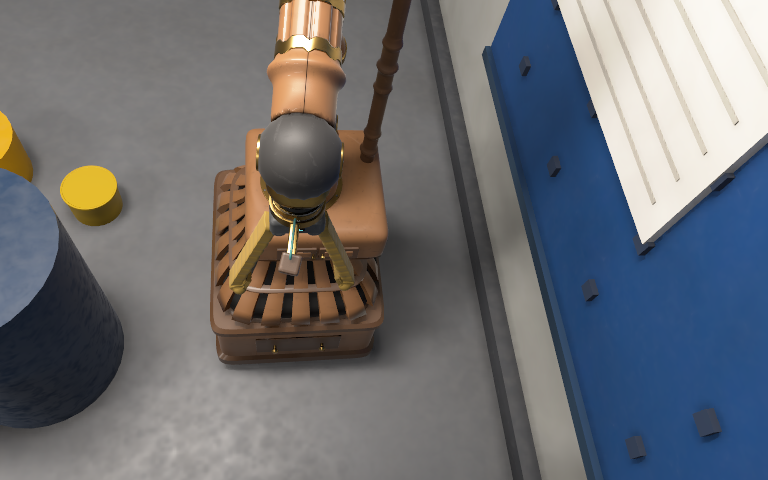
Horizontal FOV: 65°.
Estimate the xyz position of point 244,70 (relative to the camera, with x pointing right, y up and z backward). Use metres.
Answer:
(-0.613, 0.744, -2.632)

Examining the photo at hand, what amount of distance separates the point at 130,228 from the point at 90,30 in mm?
1025

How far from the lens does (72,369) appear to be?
1638mm

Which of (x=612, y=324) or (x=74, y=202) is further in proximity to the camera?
(x=74, y=202)

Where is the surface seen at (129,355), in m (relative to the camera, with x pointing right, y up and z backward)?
(-0.835, -0.379, -1.966)

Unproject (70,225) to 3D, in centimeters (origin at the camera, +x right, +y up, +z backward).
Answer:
(-112.6, 5.2, -215.2)

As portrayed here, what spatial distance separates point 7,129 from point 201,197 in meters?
0.673

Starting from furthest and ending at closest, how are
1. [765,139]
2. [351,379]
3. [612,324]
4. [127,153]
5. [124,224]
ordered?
1. [127,153]
2. [124,224]
3. [351,379]
4. [612,324]
5. [765,139]

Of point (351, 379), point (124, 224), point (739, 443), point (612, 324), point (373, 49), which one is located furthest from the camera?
point (373, 49)

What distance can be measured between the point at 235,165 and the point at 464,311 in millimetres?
1066

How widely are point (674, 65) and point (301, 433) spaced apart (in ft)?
4.898

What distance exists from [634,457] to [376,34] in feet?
7.343

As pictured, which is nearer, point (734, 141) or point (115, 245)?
point (734, 141)

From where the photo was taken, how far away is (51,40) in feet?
8.338

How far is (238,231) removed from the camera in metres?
1.698

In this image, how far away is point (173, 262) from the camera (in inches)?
84.53

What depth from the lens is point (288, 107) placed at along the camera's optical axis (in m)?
0.633

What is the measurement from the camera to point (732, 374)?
1.002 m

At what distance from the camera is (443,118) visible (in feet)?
8.781

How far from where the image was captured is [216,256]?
5.808 ft

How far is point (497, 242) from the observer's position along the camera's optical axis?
87.82 inches

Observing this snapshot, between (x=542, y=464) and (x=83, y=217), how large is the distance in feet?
5.771

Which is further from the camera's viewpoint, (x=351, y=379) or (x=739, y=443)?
(x=351, y=379)
